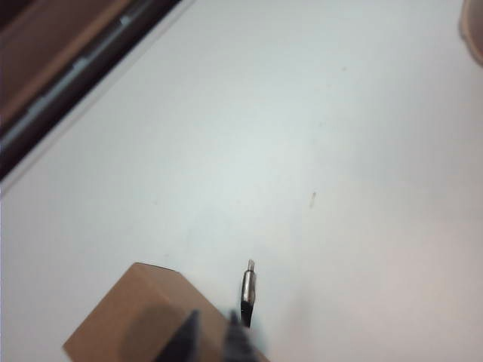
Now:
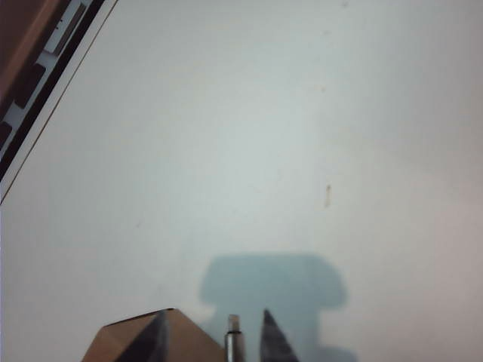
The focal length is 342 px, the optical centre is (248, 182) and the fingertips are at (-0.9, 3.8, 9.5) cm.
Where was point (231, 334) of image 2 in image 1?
[249, 271]
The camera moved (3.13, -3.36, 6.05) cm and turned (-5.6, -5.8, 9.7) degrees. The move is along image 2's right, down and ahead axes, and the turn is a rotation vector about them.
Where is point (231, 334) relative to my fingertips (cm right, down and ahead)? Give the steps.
In image 1: (249, 271)
Lens distortion: small
Without the rotation = (249, 271) rotated by (5.6, 5.8, -9.7) degrees = (295, 232)
Shift in y = 232 - 334 = -102 px
Pixels from centre = 232 - 182 = 50 px
Depth = (focal length * move down - pixels from centre * move ahead) / shift = (342 * (-3.36) - 50 * 6.05) / (-102) = (-1149.12 - 302.5) / (-102) = -1451.62 / (-102) = 14.2 cm
Right of the camera = (x - centre x) * depth / focal length = (231 - 248) * 14.2 / 342 = -0.7 cm
Down from the camera = (y - centre y) * depth / focal length = (334 - 182) * 14.2 / 342 = 6.3 cm
Offset = (right, down, depth) - fingertips = (-0.7, 6.3, 14.2) - (-0.9, 3.8, 9.5) = (0.2, 2.5, 4.7) cm
Would the fingertips close on that exact spot? no
